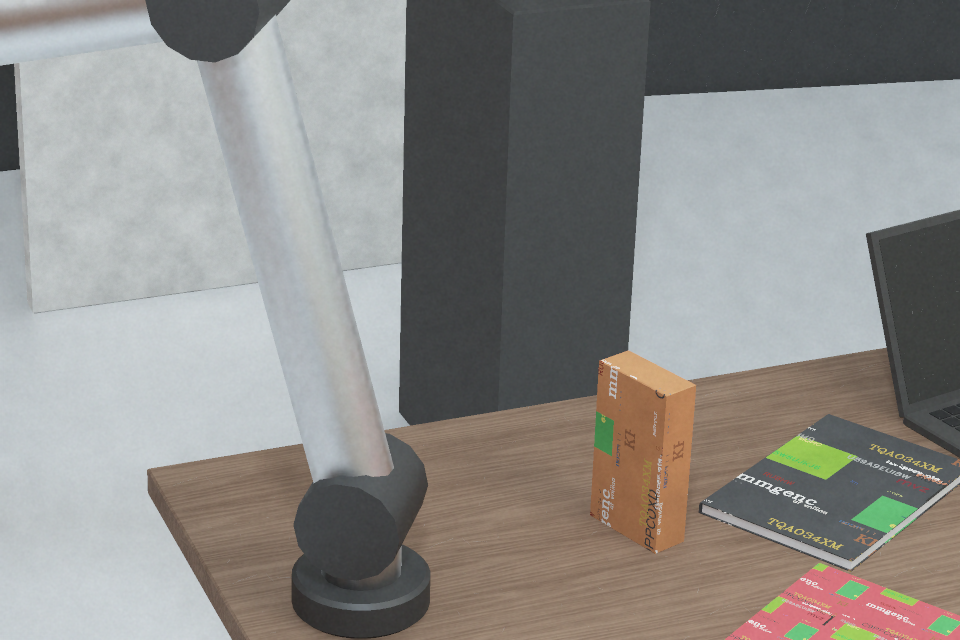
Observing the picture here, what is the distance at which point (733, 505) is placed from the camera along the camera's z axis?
2.242m

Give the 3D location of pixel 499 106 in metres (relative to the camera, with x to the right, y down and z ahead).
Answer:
(0.030, -0.326, 3.602)

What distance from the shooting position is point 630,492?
7.162 feet

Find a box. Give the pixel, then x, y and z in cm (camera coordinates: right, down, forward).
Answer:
[642, 450], at (14.8, 11.9, 215.4)

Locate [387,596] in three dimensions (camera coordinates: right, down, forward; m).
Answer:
(-0.080, 0.238, 2.032)

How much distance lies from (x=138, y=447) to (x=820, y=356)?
52.02 inches

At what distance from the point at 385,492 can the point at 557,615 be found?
20.6 centimetres

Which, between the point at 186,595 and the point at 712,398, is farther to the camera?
the point at 186,595

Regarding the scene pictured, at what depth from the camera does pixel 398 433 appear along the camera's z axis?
2.378m

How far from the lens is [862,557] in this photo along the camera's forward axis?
2177mm

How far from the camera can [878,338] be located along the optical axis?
4593 millimetres

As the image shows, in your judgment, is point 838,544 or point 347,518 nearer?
point 347,518

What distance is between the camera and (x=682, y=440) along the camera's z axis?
2.146 metres

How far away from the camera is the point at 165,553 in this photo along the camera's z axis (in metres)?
3.779

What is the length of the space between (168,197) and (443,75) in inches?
37.94

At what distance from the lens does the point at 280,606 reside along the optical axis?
6.816 ft

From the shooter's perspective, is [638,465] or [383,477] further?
[638,465]

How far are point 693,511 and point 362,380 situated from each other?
1.407 feet
